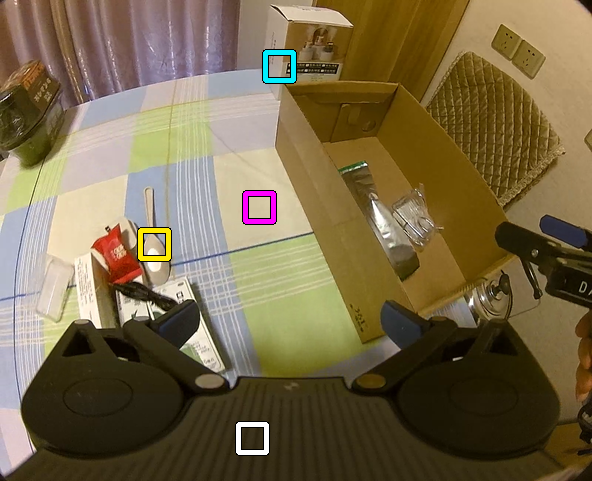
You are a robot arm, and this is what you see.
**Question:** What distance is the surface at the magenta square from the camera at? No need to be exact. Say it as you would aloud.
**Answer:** thirty-nine centimetres

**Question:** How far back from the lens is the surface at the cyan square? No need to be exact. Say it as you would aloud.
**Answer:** forty-six centimetres

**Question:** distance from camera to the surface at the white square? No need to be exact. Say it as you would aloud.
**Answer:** four centimetres

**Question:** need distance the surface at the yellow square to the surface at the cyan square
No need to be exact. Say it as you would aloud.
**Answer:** thirty-nine centimetres

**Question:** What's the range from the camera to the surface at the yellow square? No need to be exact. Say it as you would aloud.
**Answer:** thirty-two centimetres

